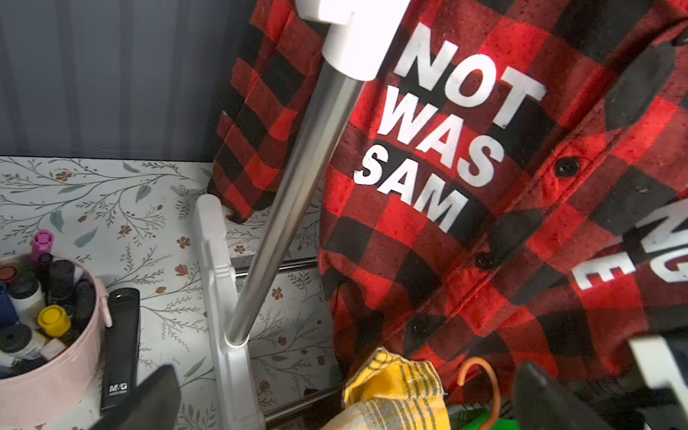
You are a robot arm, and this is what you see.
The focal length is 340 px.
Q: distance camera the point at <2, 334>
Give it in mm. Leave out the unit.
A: 221
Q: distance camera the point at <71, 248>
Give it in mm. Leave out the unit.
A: 395
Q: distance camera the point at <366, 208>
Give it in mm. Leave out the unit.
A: 298
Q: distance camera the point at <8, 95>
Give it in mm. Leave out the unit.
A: 377
